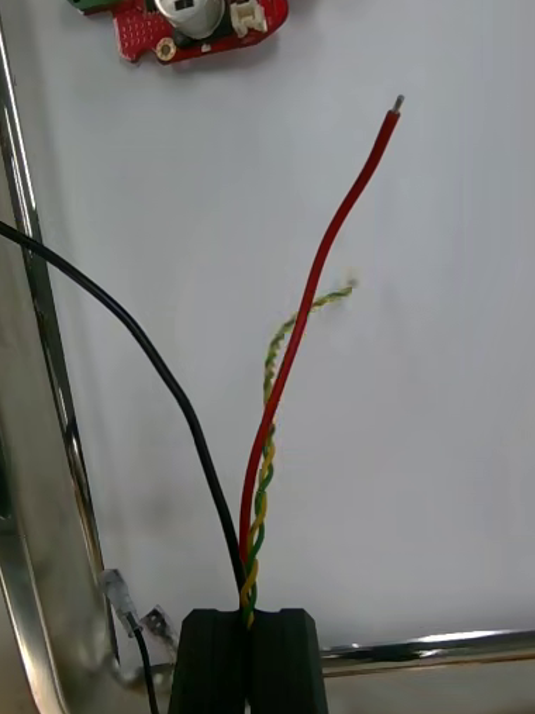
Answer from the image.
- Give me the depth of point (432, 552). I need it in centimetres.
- approximately 19.7 cm
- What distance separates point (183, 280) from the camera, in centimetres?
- approximately 17.9 cm
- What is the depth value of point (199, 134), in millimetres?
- approximately 170 mm
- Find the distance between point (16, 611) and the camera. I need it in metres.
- approximately 0.171 m
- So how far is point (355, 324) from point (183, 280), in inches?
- approximately 2.3 in
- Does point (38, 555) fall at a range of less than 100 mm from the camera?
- no
